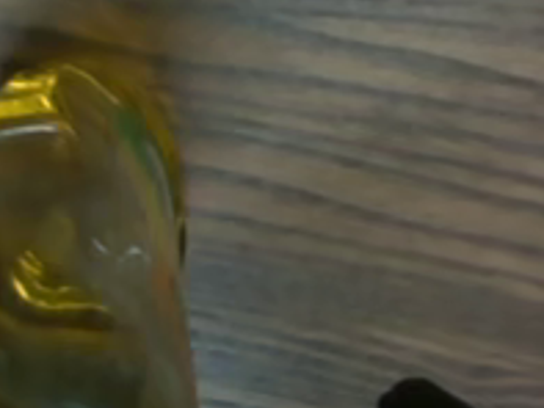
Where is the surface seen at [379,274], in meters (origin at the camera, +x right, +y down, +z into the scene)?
(0.022, 0.015, 0.215)

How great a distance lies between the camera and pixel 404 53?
0.200 metres

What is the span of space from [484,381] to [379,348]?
0.025 metres

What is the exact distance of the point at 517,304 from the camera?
0.725 ft

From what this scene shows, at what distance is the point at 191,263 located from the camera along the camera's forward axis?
20.8 cm

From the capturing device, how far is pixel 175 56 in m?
0.194

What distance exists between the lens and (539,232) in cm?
21.7

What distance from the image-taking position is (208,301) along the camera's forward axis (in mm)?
211

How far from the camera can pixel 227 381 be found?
21.8cm

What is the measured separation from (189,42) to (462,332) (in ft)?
0.295

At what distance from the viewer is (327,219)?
0.209 m

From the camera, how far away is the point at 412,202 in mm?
211

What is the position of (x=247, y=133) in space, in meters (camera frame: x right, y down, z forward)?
(-0.006, -0.016, 0.201)

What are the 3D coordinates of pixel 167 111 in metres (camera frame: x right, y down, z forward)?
(-0.023, -0.020, 0.197)
